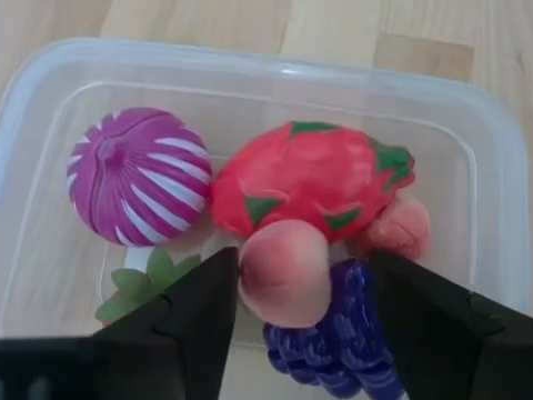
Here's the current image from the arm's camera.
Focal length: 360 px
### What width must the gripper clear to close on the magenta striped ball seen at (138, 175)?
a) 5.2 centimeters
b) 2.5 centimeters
a

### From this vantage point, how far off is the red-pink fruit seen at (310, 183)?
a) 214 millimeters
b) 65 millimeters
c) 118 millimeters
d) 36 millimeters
c

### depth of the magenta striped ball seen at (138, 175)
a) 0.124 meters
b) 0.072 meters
a

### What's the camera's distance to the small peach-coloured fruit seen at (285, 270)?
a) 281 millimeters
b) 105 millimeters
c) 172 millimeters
b

